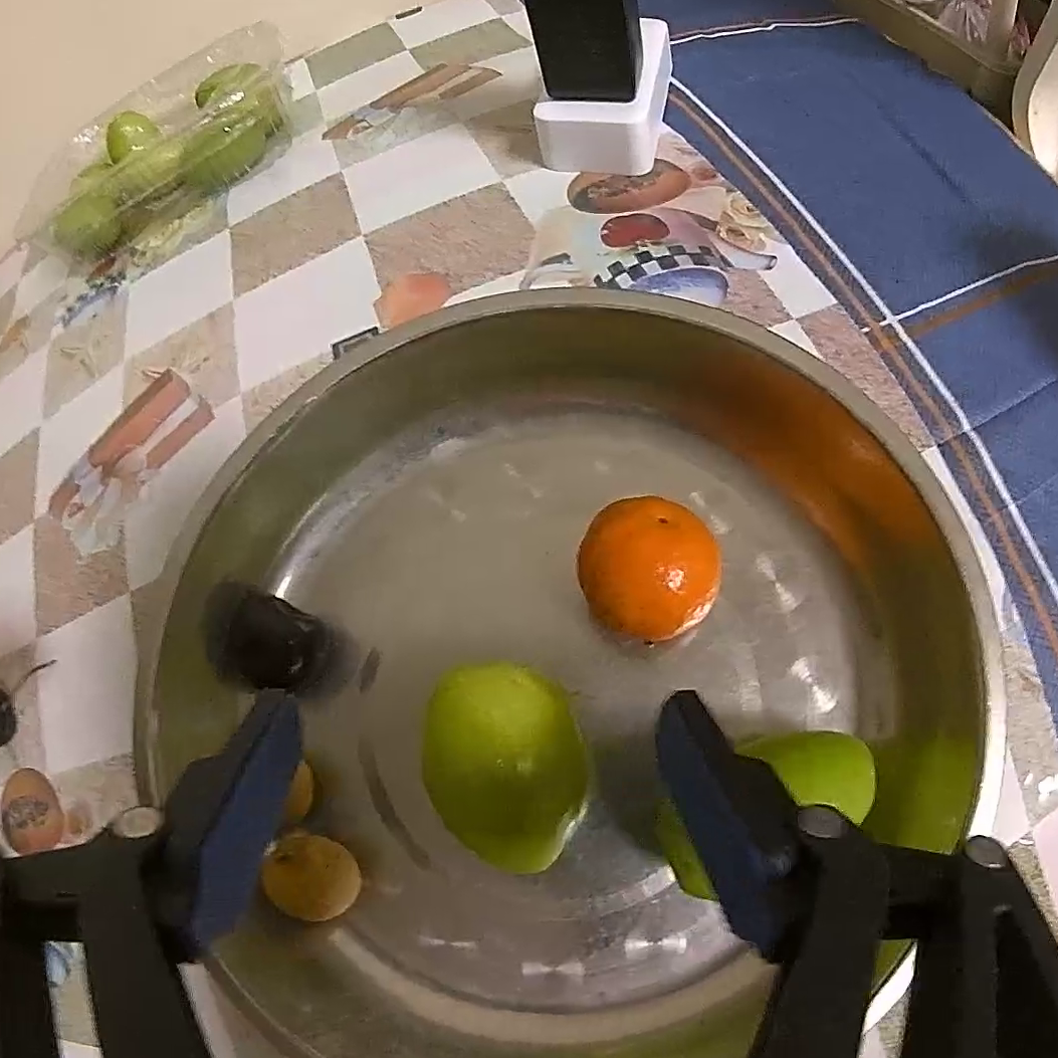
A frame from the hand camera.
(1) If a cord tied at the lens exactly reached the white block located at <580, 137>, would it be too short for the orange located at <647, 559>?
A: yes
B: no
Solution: B: no
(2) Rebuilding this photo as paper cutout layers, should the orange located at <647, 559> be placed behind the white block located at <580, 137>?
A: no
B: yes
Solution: A: no
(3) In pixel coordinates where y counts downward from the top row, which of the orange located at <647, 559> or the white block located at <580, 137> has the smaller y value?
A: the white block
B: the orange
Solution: A: the white block
